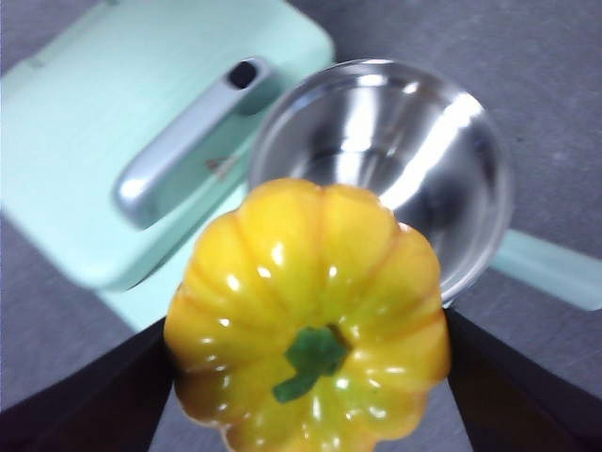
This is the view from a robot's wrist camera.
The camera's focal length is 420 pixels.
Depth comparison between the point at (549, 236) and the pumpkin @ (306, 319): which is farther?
The point at (549, 236)
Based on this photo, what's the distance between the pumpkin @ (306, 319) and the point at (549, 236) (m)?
Approximately 0.36 m
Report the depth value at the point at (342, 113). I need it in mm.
Approximately 278 mm
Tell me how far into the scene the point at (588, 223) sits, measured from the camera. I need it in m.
Approximately 0.39 m
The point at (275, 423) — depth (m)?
Approximately 0.11 m
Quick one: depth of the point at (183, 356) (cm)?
Approximately 11 cm
